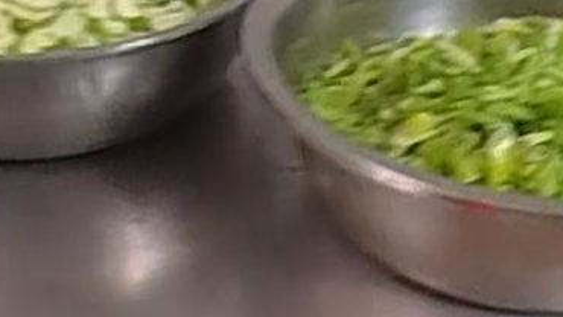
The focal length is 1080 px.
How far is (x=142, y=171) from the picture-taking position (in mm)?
1179

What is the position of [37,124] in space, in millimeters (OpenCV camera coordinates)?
(-250, -36, 1126)

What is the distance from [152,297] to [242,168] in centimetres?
20.7

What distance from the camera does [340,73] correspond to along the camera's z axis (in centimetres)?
118.0

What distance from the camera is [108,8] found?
1155 mm

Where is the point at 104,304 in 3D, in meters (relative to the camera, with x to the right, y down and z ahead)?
(-0.171, 0.140, 1.064)

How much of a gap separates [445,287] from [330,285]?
4.32 inches

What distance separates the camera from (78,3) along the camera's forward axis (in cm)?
115.1

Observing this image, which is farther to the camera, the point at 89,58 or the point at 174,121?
the point at 174,121

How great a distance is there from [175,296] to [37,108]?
0.237 metres

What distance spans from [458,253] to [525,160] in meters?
0.105

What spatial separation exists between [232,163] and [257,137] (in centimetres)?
4.0

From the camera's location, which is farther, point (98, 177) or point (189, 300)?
point (98, 177)

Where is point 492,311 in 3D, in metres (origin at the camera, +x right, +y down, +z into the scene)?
(0.198, 0.143, 1.009)

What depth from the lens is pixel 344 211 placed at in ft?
3.227

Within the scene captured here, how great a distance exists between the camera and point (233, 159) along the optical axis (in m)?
1.198

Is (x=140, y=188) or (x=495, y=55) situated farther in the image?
(x=140, y=188)

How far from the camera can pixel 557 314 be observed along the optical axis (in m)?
0.978

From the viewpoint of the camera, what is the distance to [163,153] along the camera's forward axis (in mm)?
1185

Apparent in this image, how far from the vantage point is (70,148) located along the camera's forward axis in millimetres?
1167

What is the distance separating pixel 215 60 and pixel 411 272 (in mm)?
287
